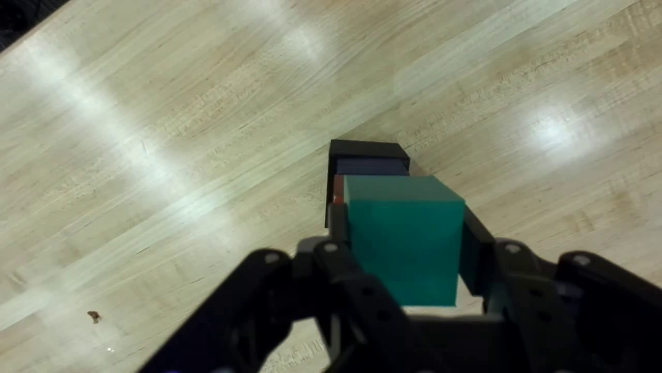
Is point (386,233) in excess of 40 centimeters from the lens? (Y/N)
N.
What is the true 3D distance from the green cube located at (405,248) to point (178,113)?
Approximately 30.5 centimeters.
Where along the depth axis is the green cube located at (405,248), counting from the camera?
Approximately 14.9 centimeters.
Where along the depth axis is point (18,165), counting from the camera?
Approximately 39.8 centimeters.
